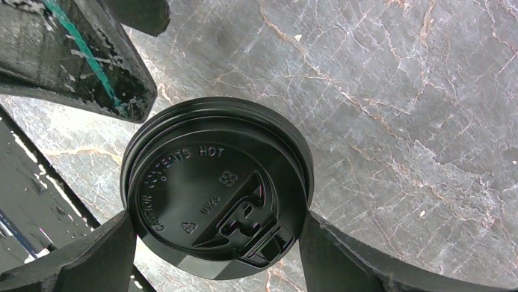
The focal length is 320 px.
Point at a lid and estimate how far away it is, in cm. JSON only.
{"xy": [217, 179], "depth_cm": 13.1}
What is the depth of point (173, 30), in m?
0.231
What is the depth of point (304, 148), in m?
0.138
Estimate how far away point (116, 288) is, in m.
0.114
